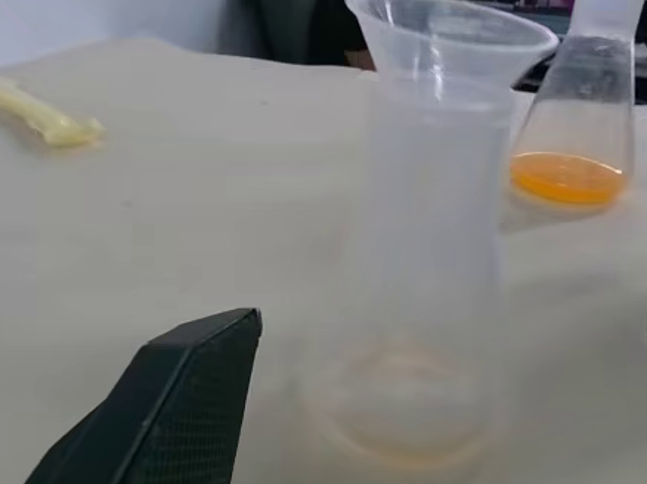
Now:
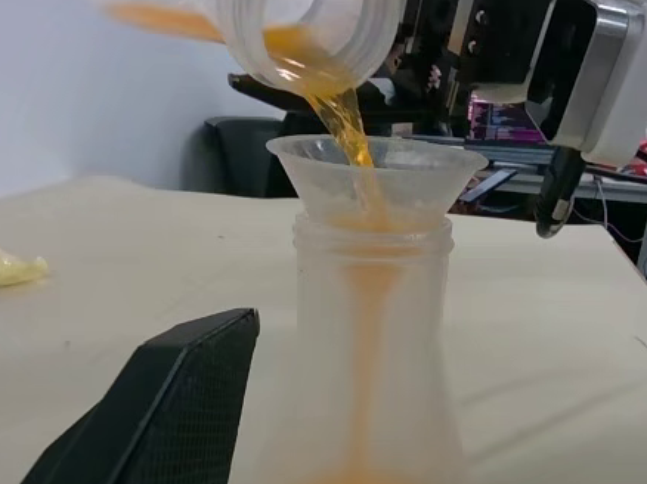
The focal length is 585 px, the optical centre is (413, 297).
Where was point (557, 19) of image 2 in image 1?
out of view
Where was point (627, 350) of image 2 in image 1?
out of view
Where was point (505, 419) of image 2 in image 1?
[545, 293]
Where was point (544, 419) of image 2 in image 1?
[582, 295]
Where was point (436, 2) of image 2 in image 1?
out of view
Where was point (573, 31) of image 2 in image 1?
out of view
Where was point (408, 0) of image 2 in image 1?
out of view
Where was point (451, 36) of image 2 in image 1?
out of view
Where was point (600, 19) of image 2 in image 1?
out of view
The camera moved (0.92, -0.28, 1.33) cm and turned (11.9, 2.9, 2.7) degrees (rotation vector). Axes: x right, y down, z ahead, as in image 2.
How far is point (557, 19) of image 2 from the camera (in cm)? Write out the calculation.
In image 1: out of view, so can't triangulate
Depth ≈ 17.6 cm
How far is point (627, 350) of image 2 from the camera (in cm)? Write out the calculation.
In image 1: out of view, so can't triangulate
Depth ≈ 39.9 cm
